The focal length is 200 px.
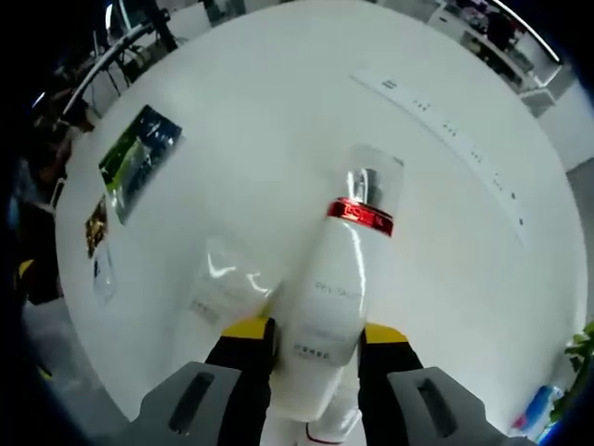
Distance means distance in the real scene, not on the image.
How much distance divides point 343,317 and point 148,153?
24.0cm

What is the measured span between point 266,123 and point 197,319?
0.175 meters

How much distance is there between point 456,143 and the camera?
0.499ft

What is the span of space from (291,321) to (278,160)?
0.116m

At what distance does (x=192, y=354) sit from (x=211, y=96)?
0.263 metres

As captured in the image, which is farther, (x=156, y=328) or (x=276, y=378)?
(x=156, y=328)

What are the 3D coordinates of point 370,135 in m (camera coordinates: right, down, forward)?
(0.054, -0.084, 0.151)

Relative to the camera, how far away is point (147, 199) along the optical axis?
14.3 cm

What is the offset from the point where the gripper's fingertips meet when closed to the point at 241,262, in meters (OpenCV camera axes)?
(-0.058, -0.034, 0.004)

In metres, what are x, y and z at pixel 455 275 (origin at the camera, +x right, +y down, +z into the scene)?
(0.122, 0.036, 0.127)

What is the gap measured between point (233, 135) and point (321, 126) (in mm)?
79

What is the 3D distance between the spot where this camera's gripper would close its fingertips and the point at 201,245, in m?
0.103

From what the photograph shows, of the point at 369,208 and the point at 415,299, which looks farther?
the point at 415,299

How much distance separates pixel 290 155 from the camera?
5.79 inches

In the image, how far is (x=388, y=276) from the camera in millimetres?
129

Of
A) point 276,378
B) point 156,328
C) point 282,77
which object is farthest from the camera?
point 282,77

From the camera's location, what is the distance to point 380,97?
162 millimetres

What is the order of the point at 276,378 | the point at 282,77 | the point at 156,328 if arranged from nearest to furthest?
the point at 276,378 → the point at 156,328 → the point at 282,77

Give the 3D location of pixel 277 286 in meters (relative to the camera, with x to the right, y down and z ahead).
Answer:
(-0.021, 0.037, 0.128)

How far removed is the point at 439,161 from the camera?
0.147 metres

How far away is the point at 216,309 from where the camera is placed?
12.5 centimetres

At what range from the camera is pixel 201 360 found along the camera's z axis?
0.379ft

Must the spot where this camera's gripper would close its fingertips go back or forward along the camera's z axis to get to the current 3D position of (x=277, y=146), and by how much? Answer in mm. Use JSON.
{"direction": "forward", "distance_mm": 21}

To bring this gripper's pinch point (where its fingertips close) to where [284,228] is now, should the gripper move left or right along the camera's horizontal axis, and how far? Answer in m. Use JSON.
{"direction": "left", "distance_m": 0.028}

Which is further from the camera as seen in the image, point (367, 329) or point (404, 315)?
point (404, 315)

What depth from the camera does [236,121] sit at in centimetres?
15.6

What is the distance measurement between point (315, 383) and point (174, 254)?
0.453 ft
